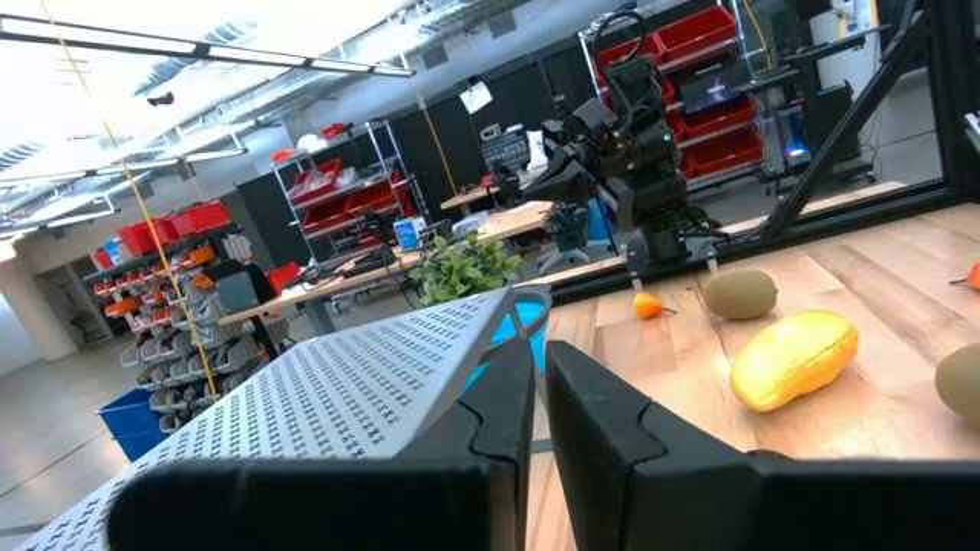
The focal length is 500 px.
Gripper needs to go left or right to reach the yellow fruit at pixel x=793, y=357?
Right

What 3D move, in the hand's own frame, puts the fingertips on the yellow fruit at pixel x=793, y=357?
Right by 22.0 centimetres, down by 12.9 centimetres and forward by 24.0 centimetres

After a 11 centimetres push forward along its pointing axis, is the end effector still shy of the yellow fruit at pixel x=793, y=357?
Yes

